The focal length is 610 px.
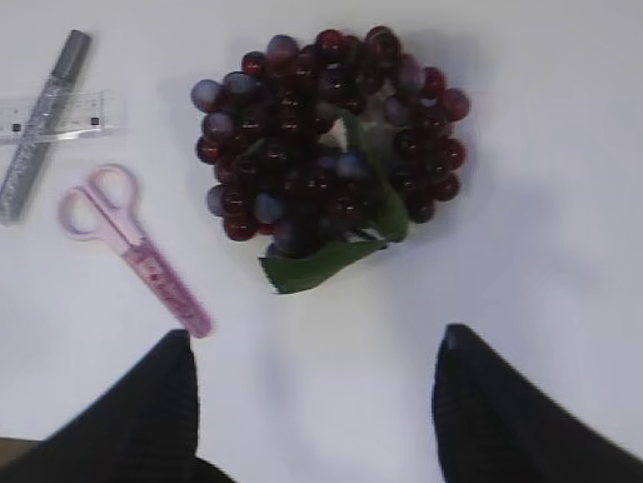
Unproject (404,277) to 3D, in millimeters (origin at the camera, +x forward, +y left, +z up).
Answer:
(358, -48, -21)

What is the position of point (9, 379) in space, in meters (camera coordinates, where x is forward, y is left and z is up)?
(0.379, 0.189, -0.084)

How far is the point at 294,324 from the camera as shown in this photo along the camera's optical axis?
363mm

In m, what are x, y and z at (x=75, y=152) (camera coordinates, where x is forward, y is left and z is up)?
(0.387, 0.155, 0.057)

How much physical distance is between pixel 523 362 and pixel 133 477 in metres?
0.300

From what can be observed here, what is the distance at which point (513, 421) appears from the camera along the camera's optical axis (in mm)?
85

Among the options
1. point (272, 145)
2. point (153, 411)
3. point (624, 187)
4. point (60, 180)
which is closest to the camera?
point (153, 411)

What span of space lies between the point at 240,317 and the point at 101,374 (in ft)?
0.297

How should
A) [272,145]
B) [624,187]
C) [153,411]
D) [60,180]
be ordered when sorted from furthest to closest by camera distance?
1. [60,180]
2. [624,187]
3. [272,145]
4. [153,411]

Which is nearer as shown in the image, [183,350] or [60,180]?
[183,350]

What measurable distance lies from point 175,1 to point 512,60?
8.42 inches

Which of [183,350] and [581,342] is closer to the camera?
[183,350]

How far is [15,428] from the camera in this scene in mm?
376

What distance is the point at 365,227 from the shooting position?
0.317 meters

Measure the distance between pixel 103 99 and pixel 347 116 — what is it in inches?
6.76

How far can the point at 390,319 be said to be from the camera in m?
0.357

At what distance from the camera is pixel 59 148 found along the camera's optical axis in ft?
1.274

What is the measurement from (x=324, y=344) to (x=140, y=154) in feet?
0.537

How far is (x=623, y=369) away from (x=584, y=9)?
20.9cm

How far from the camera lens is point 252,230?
341mm

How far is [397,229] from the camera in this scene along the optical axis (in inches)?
12.40

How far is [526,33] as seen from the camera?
36.5 cm

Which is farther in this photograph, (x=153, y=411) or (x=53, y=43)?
(x=53, y=43)
